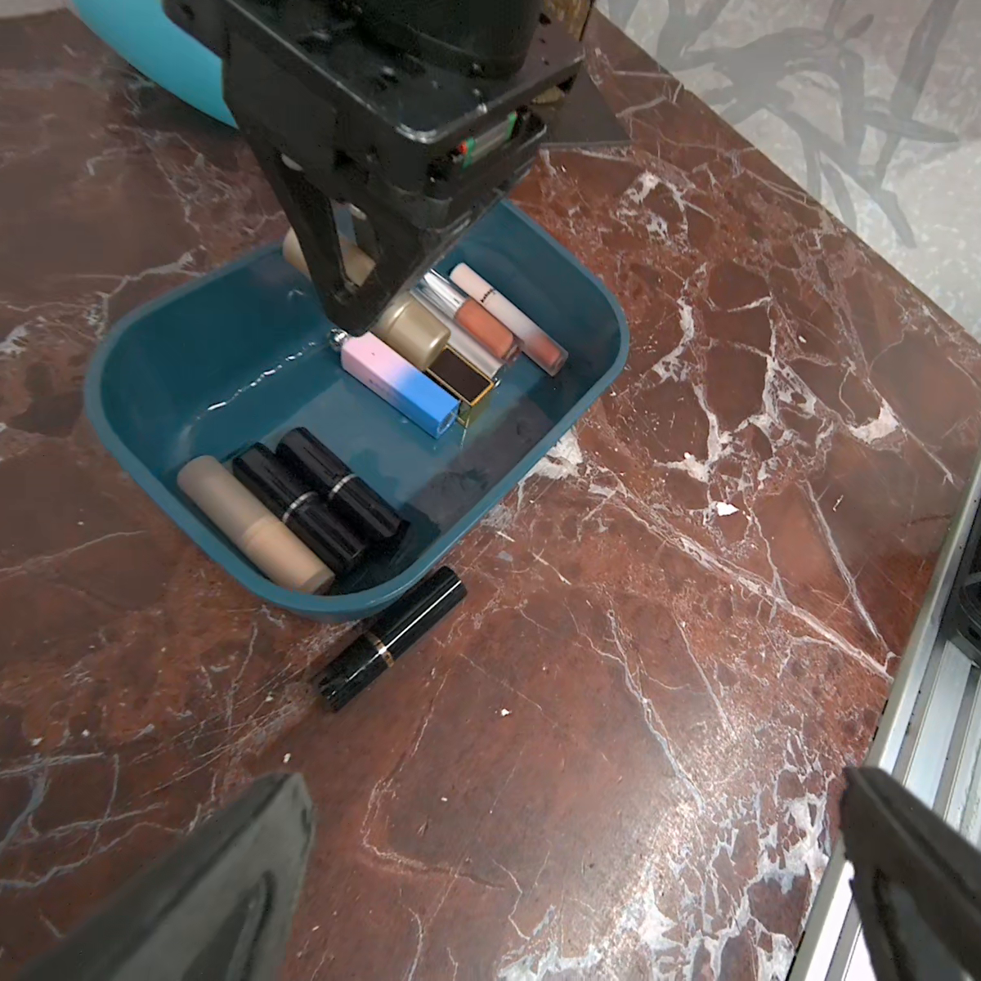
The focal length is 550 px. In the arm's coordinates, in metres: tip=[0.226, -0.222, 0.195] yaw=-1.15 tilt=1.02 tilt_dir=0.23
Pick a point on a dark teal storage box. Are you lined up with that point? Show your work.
Dark teal storage box: at (217, 369)
Spot straight below the gripper: (447, 815)
Offset right in the image ≈ -0.142 m
Offset up in the image ≈ 0.187 m
Image right, in the arm's axes = (cos(yaw), sin(yaw)) = (cos(-1.15), sin(-1.15)) = (0.408, -0.913)
Image up, in the arm's axes = (-sin(yaw), cos(yaw)) = (0.913, 0.408)
Move = offset right × image right + offset up × image up = -0.142 × (0.408, -0.913) + 0.187 × (0.913, 0.408) = (0.113, 0.206) m
Target = tip + move = (0.226, -0.222) + (0.113, 0.206) = (0.339, -0.016) m
Length of the move = √(0.113² + 0.206²) = 0.235 m
Lined up (within 0.02 m)? 0.235 ≥ 0.02, so no
